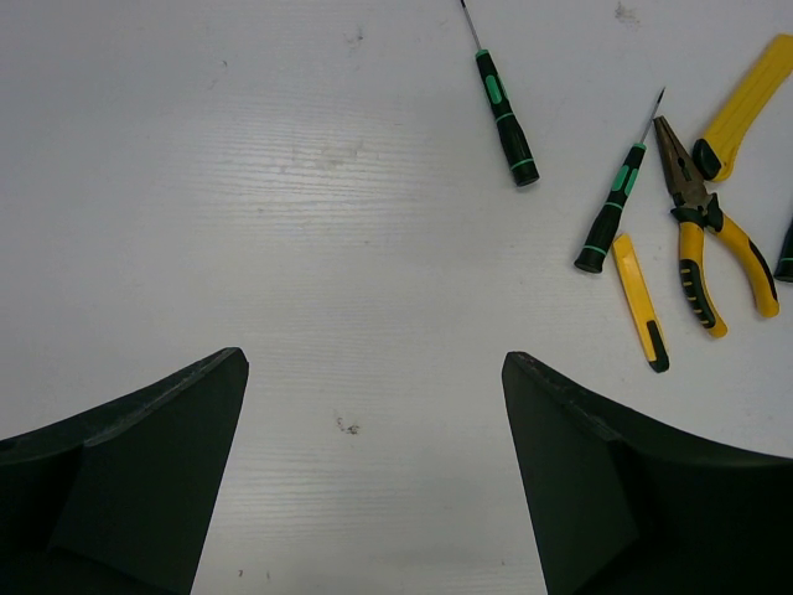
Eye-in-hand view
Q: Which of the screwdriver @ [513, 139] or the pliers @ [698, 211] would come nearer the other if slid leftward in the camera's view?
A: the pliers
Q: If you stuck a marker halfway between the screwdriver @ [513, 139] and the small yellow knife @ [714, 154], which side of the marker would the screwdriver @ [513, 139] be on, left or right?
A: left
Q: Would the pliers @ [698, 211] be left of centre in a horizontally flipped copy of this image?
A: yes
